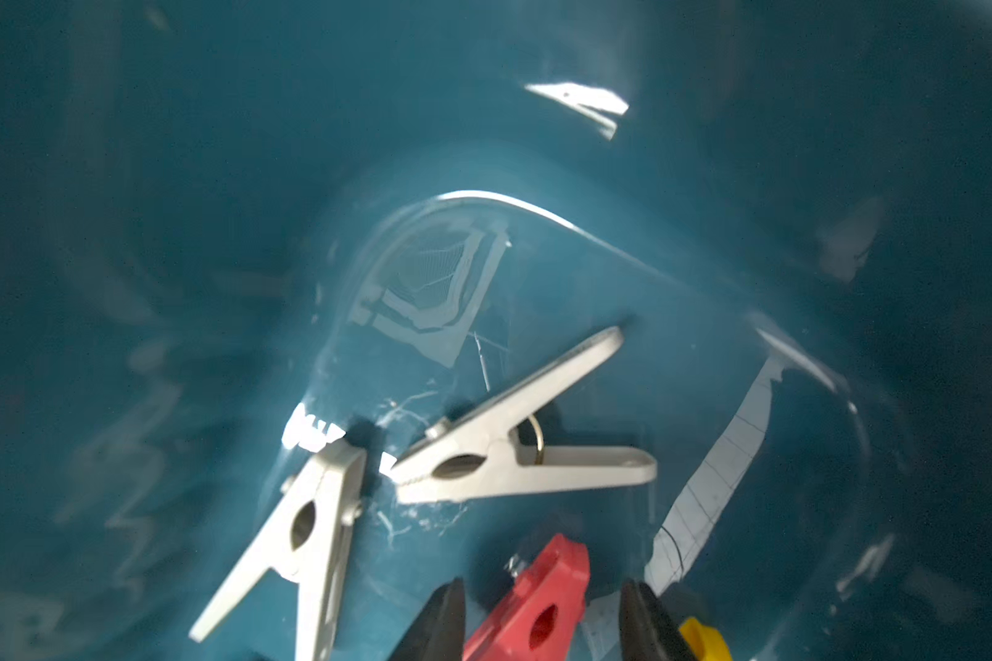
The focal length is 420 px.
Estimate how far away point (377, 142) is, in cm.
7.7
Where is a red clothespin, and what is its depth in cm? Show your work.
Position in the image: (522, 638)
Endpoints: (486, 619), (569, 646)
Size in pixels = √((569 - 486)² + (646 - 619)²) = 87 px
Real size ≈ 2.0 cm
Depth = focal length · real size / size in pixels = 420 · 2.0 / 87 = 9.7 cm
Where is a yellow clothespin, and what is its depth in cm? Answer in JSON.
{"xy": [703, 638], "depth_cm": 9.9}
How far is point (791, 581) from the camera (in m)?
0.103
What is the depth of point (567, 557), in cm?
9.5
